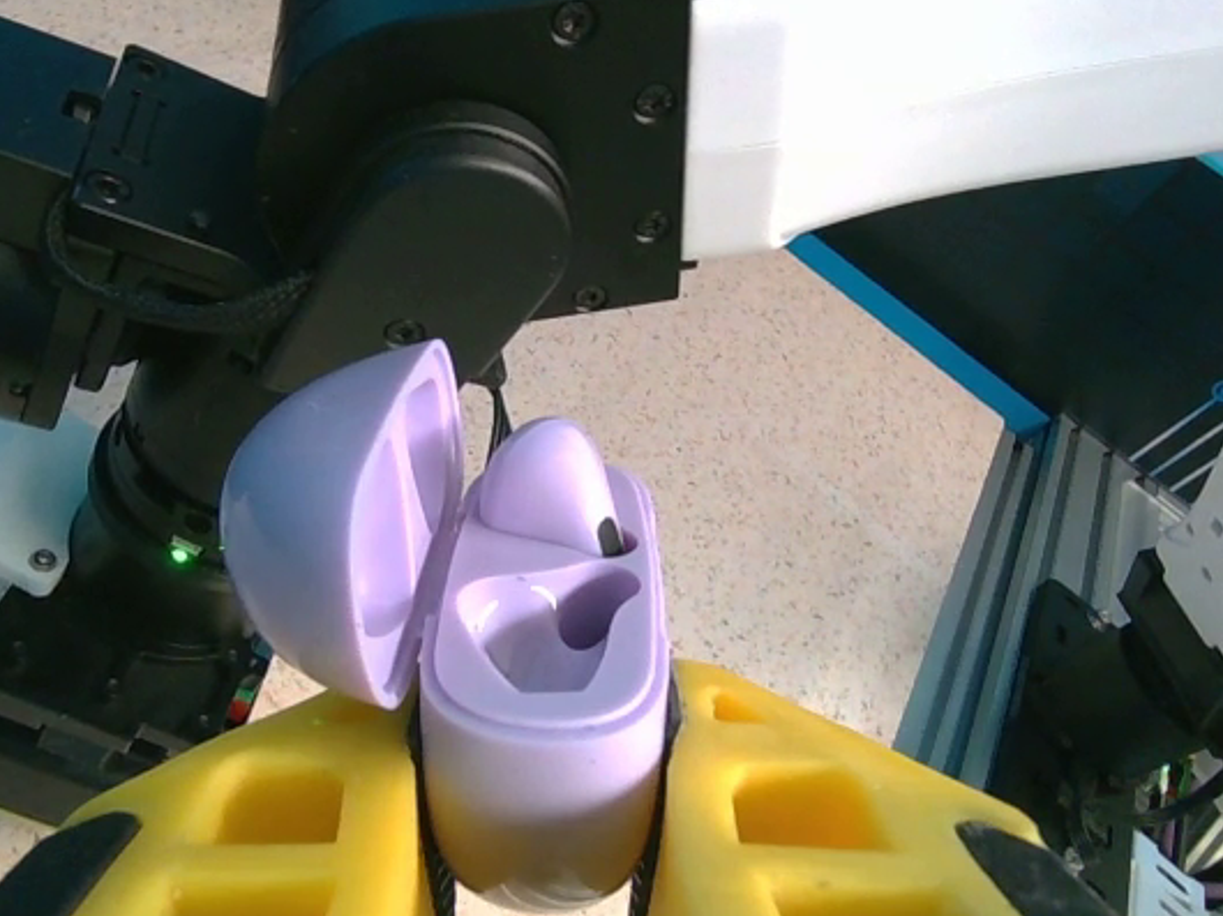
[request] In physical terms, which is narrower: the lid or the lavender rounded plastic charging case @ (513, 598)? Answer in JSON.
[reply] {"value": "lid"}
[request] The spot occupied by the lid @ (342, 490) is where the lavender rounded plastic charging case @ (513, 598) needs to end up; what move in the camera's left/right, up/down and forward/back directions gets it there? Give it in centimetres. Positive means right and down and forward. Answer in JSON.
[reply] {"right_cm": -1.3, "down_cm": -1.1, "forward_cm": -1.1}
